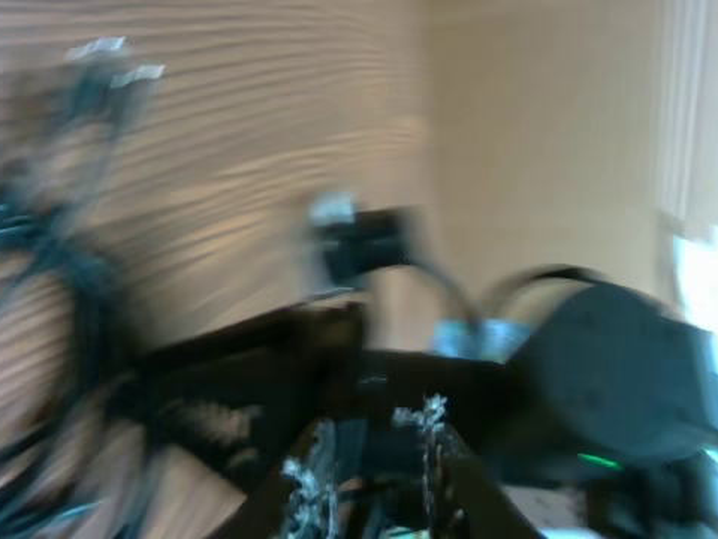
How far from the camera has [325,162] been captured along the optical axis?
0.423 meters

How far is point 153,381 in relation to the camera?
0.217m

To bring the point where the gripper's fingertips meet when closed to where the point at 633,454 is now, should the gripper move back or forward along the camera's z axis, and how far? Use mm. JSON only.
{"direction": "forward", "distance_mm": 41}

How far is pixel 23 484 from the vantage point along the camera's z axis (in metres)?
0.186

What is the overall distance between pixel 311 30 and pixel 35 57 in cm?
25.2

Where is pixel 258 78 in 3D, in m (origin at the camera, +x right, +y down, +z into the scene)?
(-0.067, -0.127, 0.327)

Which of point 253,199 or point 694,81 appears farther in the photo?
point 694,81

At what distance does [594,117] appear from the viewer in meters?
0.606

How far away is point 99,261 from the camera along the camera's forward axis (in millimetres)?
216

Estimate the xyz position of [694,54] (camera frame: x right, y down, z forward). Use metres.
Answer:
(0.399, -0.255, 0.549)

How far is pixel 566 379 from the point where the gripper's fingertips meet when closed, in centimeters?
8.0

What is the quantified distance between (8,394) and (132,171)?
106 mm

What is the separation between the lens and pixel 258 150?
1.075 feet

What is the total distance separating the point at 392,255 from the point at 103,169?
134mm

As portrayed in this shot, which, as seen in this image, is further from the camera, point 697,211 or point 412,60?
point 412,60

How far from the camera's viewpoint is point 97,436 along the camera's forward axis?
21.5cm

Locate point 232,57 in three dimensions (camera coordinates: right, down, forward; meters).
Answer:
(-0.077, -0.129, 0.301)

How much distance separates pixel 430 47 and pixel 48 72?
1.873ft

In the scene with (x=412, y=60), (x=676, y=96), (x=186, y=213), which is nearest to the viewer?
(x=186, y=213)

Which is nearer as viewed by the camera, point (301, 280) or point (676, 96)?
point (301, 280)

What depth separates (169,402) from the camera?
21.2cm

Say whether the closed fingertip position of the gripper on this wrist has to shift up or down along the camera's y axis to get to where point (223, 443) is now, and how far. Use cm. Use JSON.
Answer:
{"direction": "down", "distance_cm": 4.0}

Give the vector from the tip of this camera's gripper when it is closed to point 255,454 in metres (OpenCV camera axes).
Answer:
(-0.048, 0.043, 0.109)

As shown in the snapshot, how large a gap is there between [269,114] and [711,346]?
0.292 metres

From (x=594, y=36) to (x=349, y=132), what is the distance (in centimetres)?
36.0

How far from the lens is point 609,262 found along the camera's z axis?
0.636 metres

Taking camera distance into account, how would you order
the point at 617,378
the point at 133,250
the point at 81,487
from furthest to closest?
the point at 133,250 > the point at 81,487 > the point at 617,378
